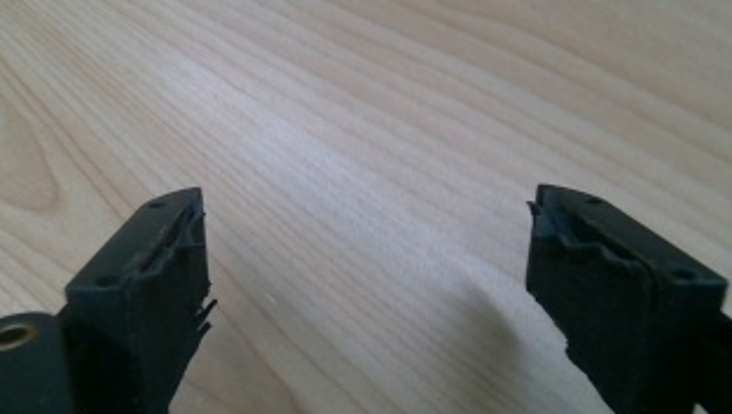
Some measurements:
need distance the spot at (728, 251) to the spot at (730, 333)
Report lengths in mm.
79mm
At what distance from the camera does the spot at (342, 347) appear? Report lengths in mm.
110mm
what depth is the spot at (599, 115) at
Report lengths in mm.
150mm
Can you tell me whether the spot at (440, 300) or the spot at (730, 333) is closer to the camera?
The spot at (730, 333)
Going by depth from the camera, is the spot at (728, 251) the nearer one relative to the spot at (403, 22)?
Yes
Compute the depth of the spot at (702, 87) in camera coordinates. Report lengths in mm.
158mm
